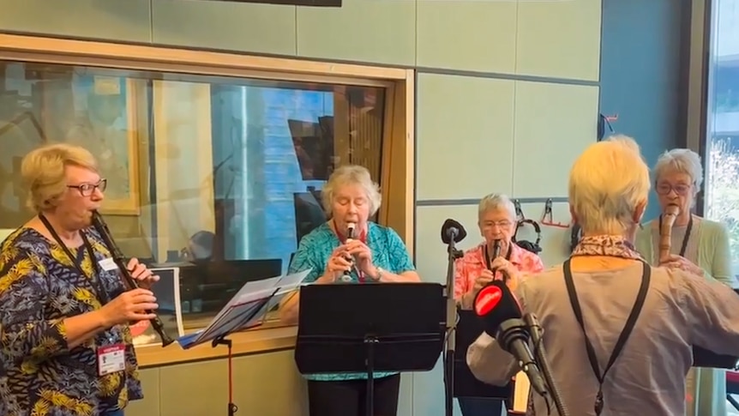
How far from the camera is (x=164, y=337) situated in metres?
2.23

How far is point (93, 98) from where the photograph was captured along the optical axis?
113 inches

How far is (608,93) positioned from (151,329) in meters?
2.96

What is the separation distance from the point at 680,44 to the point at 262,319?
3281 mm

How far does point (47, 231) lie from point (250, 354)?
4.00 ft

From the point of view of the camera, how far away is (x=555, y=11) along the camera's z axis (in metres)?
3.91

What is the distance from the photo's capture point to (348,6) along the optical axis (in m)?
3.27

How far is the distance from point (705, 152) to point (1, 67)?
3957 mm

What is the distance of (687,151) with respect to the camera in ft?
9.95

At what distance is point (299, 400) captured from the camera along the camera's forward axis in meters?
3.21

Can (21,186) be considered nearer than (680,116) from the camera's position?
Yes

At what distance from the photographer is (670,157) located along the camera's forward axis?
2982 mm

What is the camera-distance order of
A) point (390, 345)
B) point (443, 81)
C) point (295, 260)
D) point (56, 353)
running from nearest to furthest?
1. point (56, 353)
2. point (390, 345)
3. point (295, 260)
4. point (443, 81)

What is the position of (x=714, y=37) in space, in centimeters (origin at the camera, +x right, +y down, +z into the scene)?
(218, -108, 446)

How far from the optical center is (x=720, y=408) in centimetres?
312

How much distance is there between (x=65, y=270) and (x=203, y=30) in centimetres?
126

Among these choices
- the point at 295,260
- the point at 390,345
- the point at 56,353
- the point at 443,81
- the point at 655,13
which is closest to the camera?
the point at 56,353

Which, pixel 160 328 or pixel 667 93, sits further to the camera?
pixel 667 93

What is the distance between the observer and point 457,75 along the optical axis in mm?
3611

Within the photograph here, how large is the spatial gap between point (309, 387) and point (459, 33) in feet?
6.28

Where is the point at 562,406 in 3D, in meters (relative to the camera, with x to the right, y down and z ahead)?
(0.32, 0.33, 1.18)

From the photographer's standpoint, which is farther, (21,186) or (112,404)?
(21,186)

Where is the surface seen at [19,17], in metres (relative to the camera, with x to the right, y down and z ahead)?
(-1.26, -0.69, 2.54)
